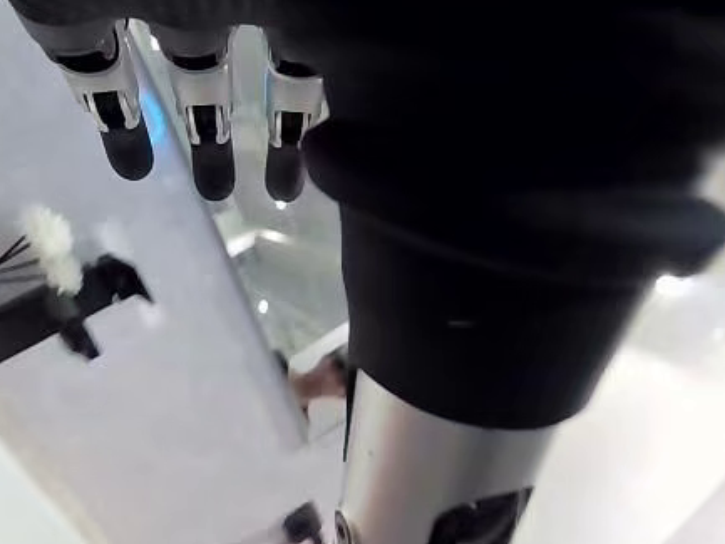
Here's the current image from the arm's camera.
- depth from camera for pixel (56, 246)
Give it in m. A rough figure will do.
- about 0.40m
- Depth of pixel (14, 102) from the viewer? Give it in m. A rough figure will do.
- about 0.43m
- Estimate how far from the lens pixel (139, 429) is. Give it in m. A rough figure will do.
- about 0.57m
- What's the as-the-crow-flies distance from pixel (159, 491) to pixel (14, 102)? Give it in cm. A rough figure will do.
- about 46cm
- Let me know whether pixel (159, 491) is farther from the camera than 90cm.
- no
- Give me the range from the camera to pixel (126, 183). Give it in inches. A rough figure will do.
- about 20in
